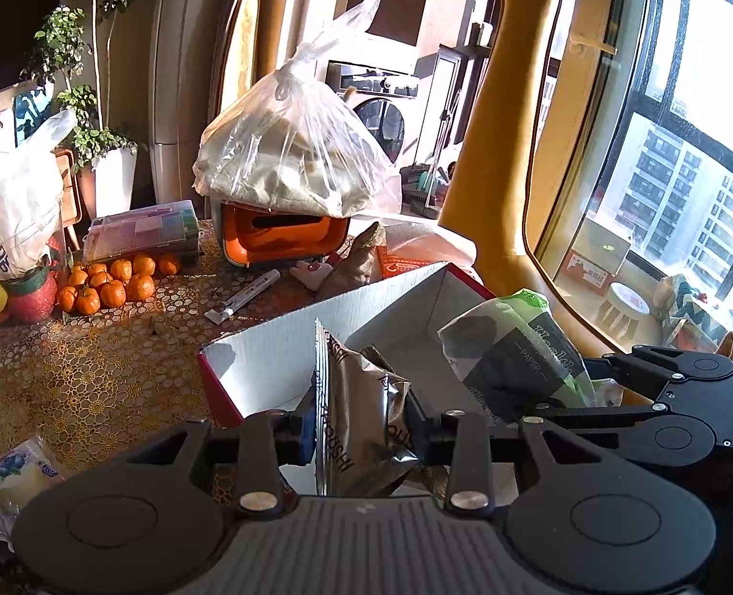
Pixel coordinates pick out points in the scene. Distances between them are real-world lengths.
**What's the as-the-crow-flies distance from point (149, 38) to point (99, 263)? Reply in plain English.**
roughly 139.7cm

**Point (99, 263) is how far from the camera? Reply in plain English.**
The depth is 41.0cm.

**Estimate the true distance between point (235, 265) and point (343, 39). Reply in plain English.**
Close to 34.8cm.

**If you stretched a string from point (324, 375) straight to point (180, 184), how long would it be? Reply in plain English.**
Straight line: 165.8cm.

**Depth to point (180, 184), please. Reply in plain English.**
Looks like 145.2cm.

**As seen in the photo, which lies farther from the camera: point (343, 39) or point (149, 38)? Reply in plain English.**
Point (149, 38) is further away.

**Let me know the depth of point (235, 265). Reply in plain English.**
51.1cm from the camera.

